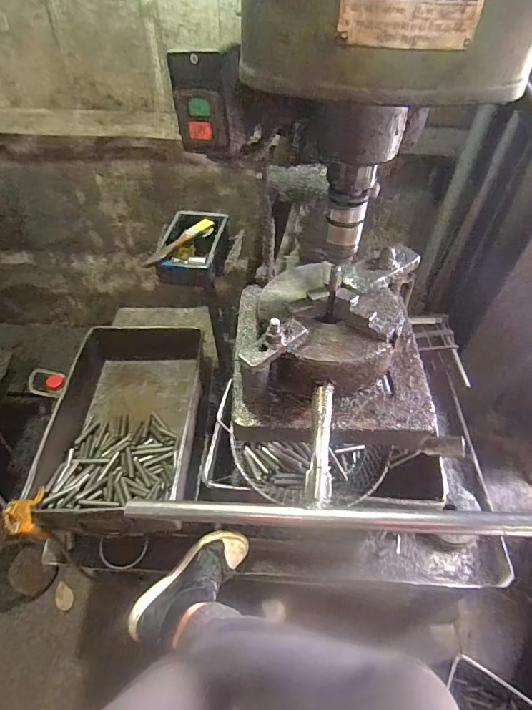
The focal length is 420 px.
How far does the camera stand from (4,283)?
180.8cm

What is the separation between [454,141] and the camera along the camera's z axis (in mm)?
1203

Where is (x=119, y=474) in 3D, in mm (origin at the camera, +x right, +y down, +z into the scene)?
(-299, 242, 848)

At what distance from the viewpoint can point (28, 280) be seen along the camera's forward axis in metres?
1.812

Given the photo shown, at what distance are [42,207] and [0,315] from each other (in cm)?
62.9

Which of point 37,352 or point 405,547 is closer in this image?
point 405,547

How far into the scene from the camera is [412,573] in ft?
2.991

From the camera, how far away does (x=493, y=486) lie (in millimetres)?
1533

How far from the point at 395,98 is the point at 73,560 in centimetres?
102.4

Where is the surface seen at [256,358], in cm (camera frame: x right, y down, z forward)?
(-1.1, 0.4, 48.6)

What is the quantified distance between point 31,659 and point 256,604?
651mm

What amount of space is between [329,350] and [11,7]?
118.7 centimetres

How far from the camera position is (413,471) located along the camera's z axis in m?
1.150

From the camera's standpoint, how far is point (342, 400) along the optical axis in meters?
0.561

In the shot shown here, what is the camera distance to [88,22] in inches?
40.97

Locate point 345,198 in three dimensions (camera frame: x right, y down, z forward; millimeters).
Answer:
(83, -163, 437)

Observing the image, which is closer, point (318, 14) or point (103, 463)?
point (318, 14)

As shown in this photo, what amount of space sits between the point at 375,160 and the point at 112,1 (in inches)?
41.54

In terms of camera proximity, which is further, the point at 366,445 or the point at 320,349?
the point at 366,445

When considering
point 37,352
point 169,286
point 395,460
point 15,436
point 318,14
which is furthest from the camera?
point 37,352

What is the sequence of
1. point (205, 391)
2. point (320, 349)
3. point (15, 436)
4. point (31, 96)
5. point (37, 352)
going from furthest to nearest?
point (37, 352) → point (15, 436) → point (31, 96) → point (205, 391) → point (320, 349)

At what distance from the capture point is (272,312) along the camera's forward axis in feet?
1.860

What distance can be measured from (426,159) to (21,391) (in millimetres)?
1525
